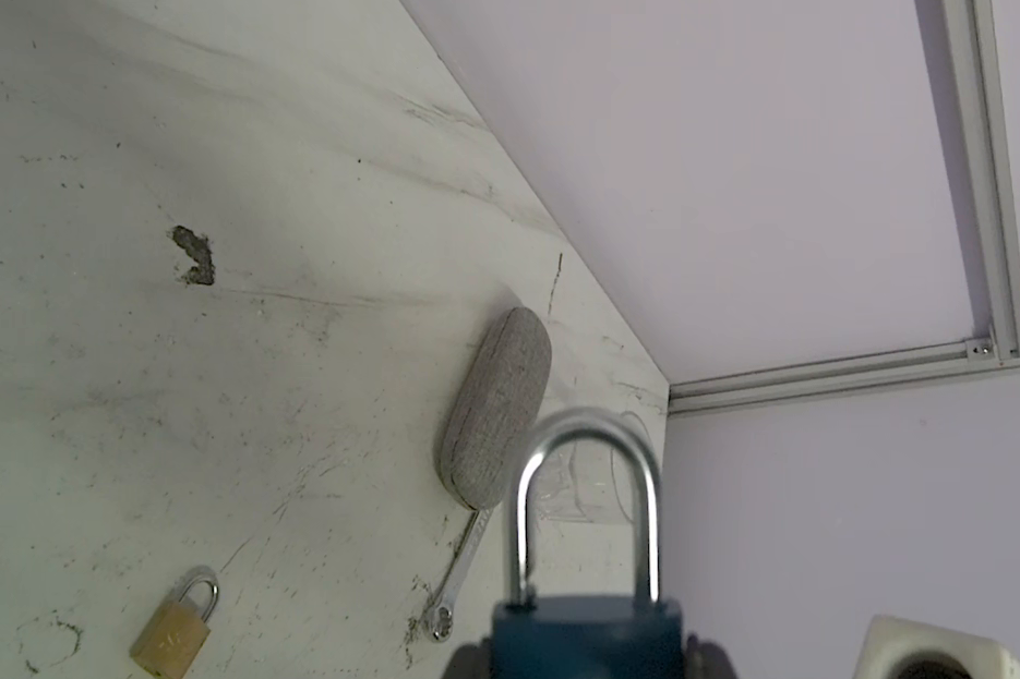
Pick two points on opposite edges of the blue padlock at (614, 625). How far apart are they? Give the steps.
True size ~ 2.2 cm
Edges: (492, 625), (681, 625)
Size in the image = 681 - 492 = 189 px
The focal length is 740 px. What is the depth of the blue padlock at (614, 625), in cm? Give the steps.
Distance = focal length * true size / size in the image = 740 * 2.2 / 189 = 8.6 cm
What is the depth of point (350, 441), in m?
0.450
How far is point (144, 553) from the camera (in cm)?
33.1
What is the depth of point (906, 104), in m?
0.608
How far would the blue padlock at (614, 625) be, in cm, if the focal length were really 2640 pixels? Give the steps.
Distance = focal length * true size / size in the image = 2640 * 2.2 / 189 = 30.7 cm
